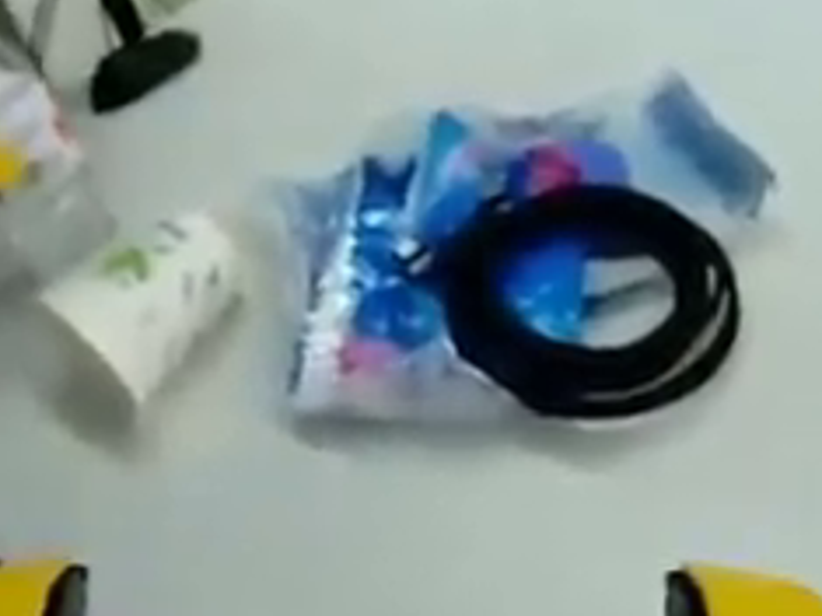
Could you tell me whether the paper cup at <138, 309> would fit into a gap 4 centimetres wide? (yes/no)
No.
